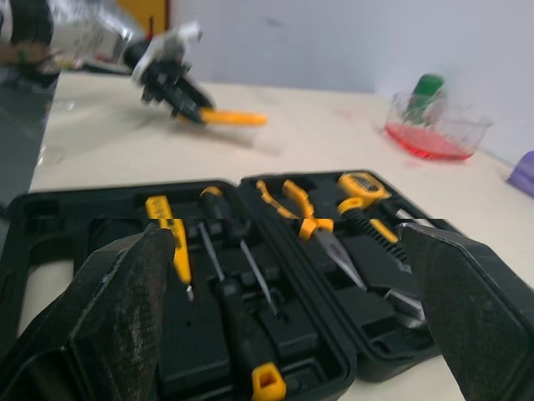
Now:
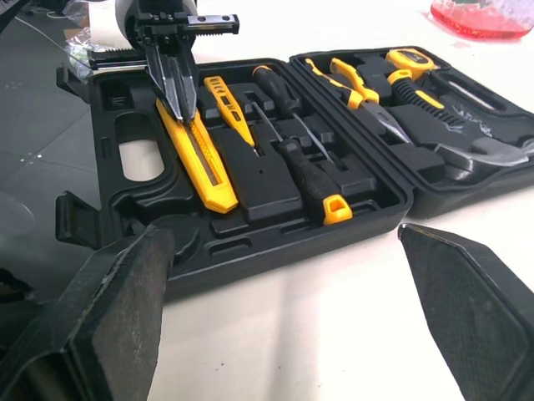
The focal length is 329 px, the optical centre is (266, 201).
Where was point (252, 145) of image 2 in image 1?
[188, 281]
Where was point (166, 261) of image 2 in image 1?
on the gripper
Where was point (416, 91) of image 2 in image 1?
[371, 219]
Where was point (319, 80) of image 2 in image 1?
[267, 207]
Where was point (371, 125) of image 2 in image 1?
[321, 262]
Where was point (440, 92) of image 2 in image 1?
[393, 221]
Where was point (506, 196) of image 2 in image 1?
hidden
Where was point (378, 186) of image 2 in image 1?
[320, 345]
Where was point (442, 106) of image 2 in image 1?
[396, 238]
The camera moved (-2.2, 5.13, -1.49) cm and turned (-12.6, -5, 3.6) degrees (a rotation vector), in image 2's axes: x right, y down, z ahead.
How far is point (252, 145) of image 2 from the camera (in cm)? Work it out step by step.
In image 1: (188, 281)
Lens distortion: small
Without the rotation = (188, 281) rotated by (12.6, 5, -3.6) degrees = (222, 210)
Parallax in y = 210 − 145 = 65 px
Pixels from centre = 210 − 201 = 9 px
Depth = (focal length × move down − pixels from centre × move ahead) ÷ parallax = (329 × 5.13 − 9 × (-1.49)) ÷ 65 = (1687.77 − (-13.41)) ÷ 65 = 1701.18 ÷ 65 = 26.2 cm
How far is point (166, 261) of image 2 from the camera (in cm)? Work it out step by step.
In image 1: it moves with the camera, so can't triangulate
Depth by eye ≈ 9.7 cm
